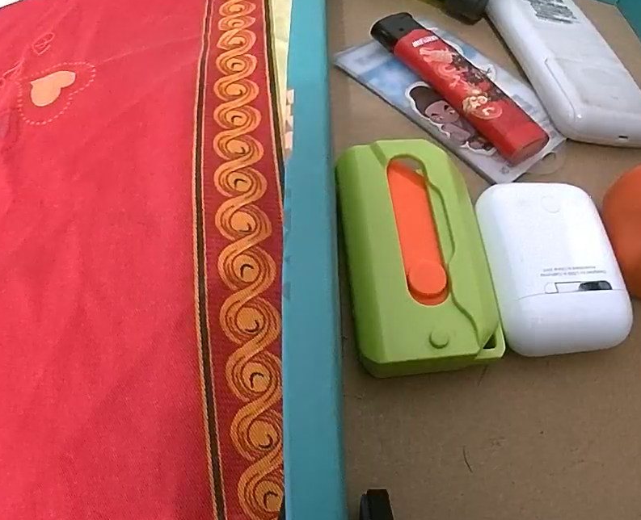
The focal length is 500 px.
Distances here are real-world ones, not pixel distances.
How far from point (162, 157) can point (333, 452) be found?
13.6 centimetres

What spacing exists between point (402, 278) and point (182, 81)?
0.132 meters

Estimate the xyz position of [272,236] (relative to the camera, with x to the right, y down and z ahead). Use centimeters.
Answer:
(-1.5, -0.8, 15.7)

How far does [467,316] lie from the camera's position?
0.406ft

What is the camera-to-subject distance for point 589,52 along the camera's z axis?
18.2 cm

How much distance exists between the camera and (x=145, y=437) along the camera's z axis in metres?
0.129

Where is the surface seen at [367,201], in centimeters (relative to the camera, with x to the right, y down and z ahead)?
(1.3, -1.7, 14.1)

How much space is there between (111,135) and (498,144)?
0.474ft

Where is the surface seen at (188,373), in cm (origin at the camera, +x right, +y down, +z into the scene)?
(-3.8, 3.2, 13.7)

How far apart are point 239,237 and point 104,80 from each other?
11.5 cm

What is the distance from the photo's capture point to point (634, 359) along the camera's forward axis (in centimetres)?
13.4

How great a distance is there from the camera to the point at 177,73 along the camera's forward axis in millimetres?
199

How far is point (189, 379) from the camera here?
136 mm

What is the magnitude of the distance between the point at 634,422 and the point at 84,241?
191 millimetres

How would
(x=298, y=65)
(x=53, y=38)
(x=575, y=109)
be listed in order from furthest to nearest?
(x=53, y=38) → (x=575, y=109) → (x=298, y=65)

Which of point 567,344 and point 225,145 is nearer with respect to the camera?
point 567,344

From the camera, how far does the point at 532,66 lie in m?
0.181

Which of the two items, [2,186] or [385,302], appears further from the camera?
[2,186]

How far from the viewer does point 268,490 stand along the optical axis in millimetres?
121

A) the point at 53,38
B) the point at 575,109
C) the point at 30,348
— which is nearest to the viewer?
the point at 30,348

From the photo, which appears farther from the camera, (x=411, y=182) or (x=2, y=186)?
(x=2, y=186)

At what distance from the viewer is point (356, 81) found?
189mm

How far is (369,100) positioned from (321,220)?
10.3cm
